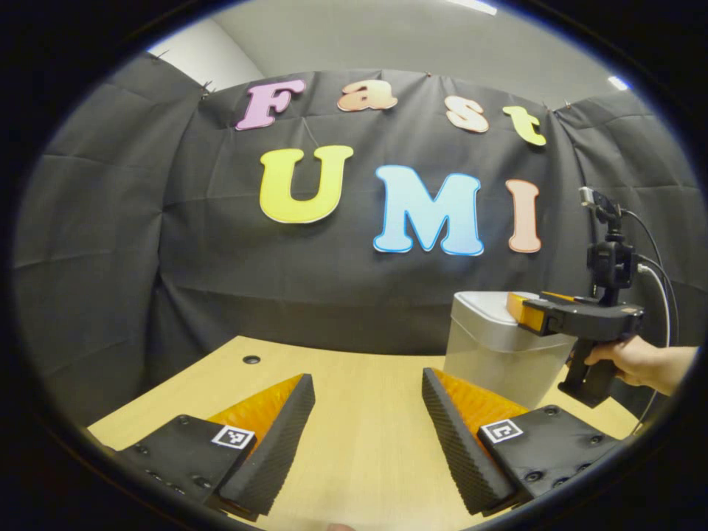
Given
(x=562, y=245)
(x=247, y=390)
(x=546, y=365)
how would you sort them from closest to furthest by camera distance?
(x=546, y=365) → (x=247, y=390) → (x=562, y=245)

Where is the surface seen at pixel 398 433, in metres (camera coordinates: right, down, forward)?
(0.091, 0.399, 0.369)

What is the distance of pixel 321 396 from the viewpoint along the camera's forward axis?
512mm

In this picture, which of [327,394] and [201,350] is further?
[201,350]

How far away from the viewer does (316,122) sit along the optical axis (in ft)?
2.537

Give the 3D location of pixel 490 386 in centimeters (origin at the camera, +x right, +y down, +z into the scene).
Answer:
(21.9, 21.9, 28.6)

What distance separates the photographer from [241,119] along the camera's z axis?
0.800m

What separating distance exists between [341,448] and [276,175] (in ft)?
3.101

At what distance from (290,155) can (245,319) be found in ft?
2.400

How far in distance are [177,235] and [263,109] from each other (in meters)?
0.755

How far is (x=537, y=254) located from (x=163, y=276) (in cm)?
164.8

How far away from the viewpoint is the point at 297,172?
0.786 meters

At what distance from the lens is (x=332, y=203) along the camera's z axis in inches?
30.55

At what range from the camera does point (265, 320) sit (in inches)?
32.37

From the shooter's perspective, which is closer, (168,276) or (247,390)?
(247,390)

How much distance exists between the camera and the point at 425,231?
752mm

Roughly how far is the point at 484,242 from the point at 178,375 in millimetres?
1120

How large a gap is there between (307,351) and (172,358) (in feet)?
2.766

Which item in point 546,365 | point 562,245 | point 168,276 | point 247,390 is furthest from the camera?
point 168,276

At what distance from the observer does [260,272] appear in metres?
0.810

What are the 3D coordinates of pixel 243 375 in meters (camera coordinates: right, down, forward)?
(-0.330, 0.363, 0.572)

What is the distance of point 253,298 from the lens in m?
0.820

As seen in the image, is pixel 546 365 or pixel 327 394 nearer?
pixel 546 365
